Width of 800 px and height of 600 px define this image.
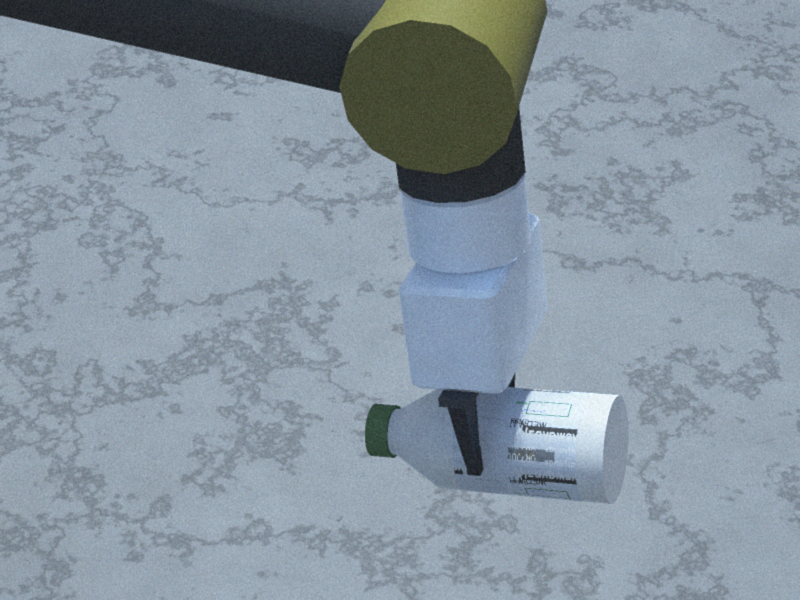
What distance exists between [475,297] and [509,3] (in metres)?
0.149

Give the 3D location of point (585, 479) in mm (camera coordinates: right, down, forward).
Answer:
(99, 96, 1036)

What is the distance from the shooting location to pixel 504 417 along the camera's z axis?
1051 mm

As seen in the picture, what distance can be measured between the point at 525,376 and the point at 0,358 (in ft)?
1.249

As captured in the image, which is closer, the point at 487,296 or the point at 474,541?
the point at 487,296

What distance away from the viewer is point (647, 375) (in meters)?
1.409

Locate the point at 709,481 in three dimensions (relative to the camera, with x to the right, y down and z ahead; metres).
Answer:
(0.213, 0.125, 1.327)

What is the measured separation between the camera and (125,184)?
156.7cm

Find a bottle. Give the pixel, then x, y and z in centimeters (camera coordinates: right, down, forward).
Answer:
(514, 443), at (6.2, 7.8, 104.5)

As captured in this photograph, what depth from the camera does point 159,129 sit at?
162.9 centimetres

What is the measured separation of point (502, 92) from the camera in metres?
0.921

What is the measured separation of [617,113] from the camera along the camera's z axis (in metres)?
1.671

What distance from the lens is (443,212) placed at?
38.51 inches

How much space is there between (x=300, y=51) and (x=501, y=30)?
0.324 ft

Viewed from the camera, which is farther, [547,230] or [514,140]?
[547,230]

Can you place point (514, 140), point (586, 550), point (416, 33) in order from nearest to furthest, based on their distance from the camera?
point (416, 33) → point (514, 140) → point (586, 550)

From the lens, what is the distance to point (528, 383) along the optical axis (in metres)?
1.398

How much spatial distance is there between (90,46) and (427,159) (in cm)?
83.7
